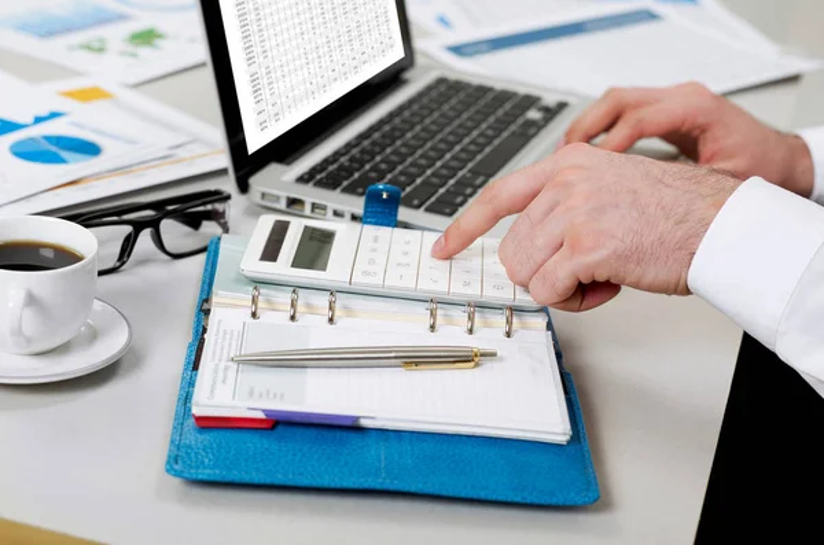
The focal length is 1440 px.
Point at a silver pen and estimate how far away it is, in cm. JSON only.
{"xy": [375, 357], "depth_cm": 68.8}
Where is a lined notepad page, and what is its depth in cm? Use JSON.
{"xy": [387, 389], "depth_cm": 67.8}
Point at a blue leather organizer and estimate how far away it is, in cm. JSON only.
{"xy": [381, 450], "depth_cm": 65.2}
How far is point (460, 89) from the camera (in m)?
1.098
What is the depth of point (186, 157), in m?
0.939
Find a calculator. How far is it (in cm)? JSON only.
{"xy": [378, 261], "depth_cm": 75.7}
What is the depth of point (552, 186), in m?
0.767
